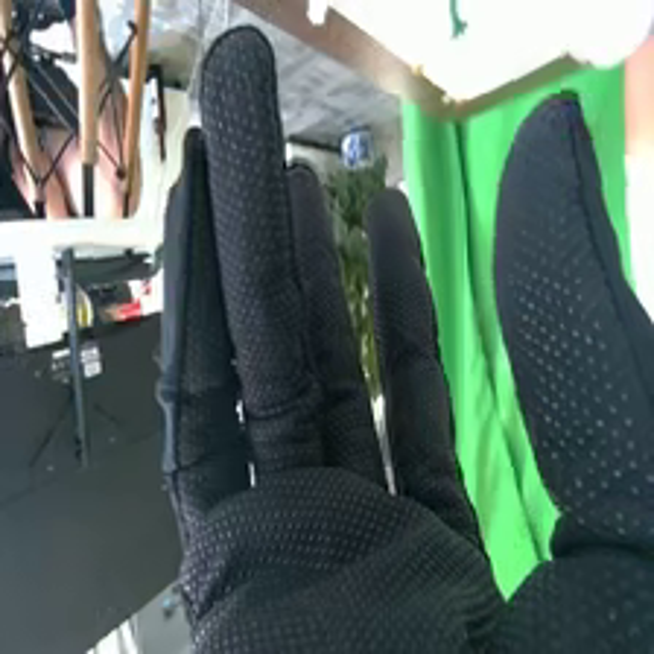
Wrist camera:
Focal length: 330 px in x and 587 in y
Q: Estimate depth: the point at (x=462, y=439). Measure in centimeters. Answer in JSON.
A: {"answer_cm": 133.8}
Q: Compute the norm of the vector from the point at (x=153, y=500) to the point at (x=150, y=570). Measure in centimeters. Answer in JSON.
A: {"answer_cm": 8.4}
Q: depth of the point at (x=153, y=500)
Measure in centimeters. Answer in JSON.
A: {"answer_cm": 73.6}
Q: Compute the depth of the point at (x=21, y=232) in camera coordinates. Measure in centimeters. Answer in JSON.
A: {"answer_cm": 48.7}
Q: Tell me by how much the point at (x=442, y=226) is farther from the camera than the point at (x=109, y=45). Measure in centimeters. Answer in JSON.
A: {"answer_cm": 46.6}
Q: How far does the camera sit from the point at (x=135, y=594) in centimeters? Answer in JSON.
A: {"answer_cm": 69.5}
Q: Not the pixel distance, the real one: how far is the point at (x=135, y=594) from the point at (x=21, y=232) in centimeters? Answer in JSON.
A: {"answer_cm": 45.3}
